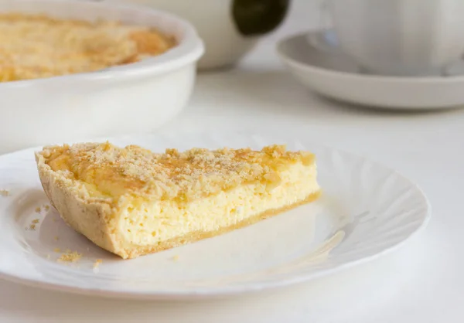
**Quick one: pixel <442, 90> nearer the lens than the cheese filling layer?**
No.

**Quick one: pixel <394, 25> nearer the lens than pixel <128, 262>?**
No.

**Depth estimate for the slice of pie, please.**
16.6 inches.

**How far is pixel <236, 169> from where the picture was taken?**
17.7 inches.

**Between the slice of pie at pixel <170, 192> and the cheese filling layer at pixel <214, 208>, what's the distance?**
1.0 inches.

